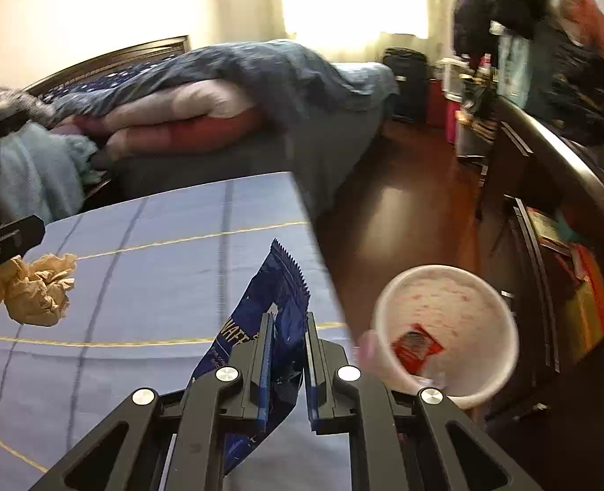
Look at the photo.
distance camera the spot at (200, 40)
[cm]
232.5 centimeters
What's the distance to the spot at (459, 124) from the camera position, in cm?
160.7 centimeters
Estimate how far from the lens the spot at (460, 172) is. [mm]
1576 millimeters
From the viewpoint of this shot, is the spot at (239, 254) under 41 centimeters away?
yep
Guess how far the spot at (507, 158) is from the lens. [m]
0.775 meters
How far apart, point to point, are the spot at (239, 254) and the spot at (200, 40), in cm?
330.8 centimeters
